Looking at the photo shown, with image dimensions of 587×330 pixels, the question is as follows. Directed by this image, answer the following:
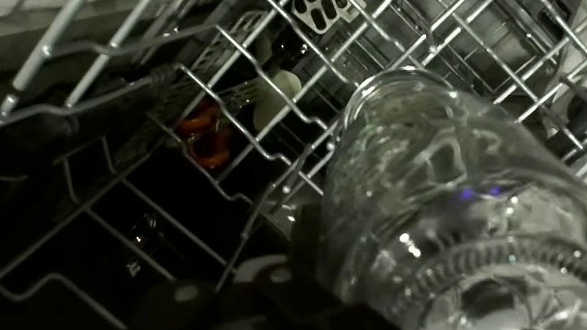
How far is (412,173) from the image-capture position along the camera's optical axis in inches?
5.47

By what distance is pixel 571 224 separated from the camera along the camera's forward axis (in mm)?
120

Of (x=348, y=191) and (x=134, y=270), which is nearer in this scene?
(x=348, y=191)

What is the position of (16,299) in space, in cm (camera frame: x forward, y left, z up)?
(28.9, 13.4, -6.6)

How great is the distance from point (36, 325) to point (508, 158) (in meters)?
0.253

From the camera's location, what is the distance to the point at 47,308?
301 mm

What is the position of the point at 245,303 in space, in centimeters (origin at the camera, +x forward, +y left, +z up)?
(11.8, 1.0, -2.9)

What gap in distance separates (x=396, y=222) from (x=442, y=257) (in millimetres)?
14

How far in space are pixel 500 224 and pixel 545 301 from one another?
0.065 feet

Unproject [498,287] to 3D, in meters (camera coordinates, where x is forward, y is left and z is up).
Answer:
(0.118, -0.045, -0.027)

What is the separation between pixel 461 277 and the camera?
117 mm

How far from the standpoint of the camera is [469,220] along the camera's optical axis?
0.396 ft

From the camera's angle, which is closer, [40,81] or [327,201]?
[327,201]

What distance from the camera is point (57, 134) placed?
0.951 feet

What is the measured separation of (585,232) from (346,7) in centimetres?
49.0

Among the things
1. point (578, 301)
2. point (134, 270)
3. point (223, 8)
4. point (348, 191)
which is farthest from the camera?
point (223, 8)

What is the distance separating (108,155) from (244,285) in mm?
310

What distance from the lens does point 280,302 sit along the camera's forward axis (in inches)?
4.32

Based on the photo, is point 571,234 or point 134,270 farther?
point 134,270

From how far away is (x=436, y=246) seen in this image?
120 millimetres

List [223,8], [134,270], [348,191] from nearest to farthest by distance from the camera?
[348,191] < [134,270] < [223,8]

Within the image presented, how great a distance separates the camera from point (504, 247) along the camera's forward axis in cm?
11.5

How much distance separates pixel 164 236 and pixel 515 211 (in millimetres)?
316
